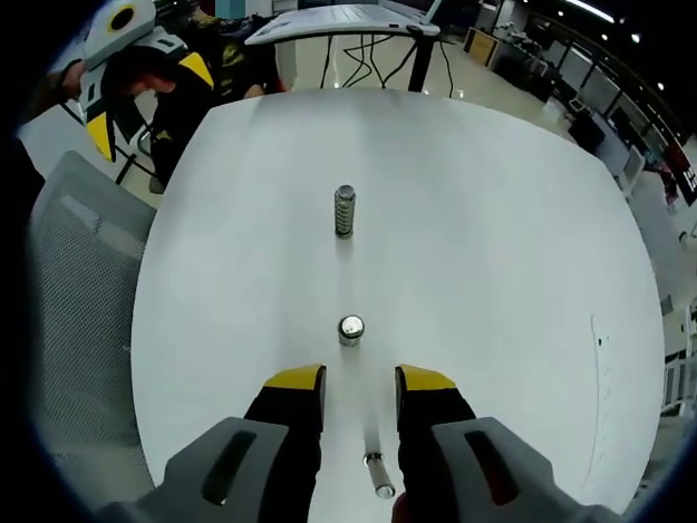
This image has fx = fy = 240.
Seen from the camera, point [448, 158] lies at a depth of 10.7 inches.
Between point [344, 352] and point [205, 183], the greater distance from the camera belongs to point [205, 183].
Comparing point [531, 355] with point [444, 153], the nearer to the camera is point [531, 355].
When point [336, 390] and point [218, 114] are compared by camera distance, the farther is point [218, 114].
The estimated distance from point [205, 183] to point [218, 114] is 7.5 inches.
